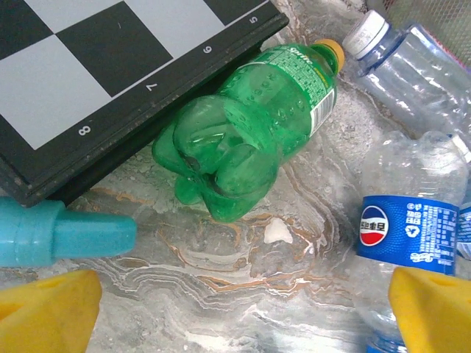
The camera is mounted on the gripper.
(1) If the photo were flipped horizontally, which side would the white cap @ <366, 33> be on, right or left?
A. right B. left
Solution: B. left
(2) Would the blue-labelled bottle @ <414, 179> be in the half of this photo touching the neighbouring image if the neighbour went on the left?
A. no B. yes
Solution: A. no
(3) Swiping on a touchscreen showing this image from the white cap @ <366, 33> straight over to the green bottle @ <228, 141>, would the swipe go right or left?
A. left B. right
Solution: A. left
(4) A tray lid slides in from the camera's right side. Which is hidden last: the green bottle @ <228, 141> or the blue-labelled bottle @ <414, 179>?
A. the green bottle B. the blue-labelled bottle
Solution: A. the green bottle
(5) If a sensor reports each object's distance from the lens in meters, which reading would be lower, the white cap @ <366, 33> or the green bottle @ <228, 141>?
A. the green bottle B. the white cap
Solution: A. the green bottle
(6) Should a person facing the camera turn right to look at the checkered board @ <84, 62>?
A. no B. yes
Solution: B. yes
